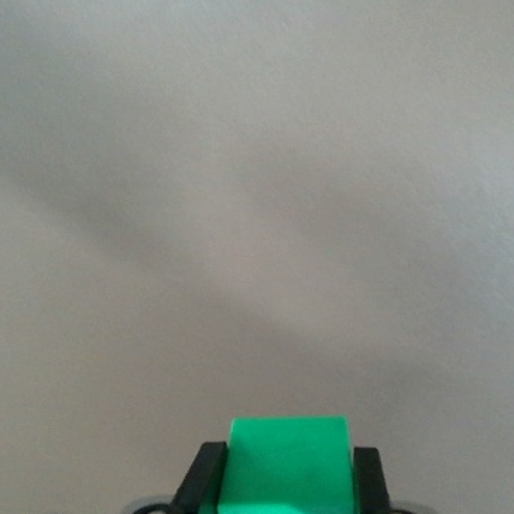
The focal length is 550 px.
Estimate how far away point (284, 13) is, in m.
0.250
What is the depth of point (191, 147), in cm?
27.1
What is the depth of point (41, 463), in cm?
33.9
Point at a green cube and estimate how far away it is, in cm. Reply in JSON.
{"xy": [285, 499], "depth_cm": 13.1}
